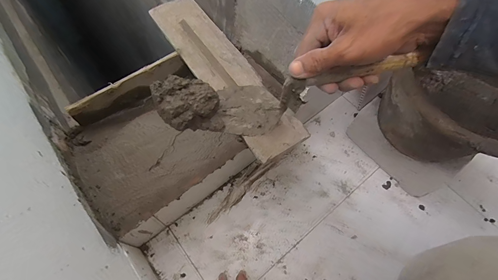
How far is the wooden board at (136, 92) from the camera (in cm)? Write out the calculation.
Endpoints: (73, 118), (184, 61)
True span ≈ 26.4 cm
Apparent span = √((184 - 73)² + (118 - 61)²) = 125 px
Focal length ≈ 270 px
Distance from the camera = focal length · true span / apparent span = 270 · 26.4 / 125 = 57.0 cm
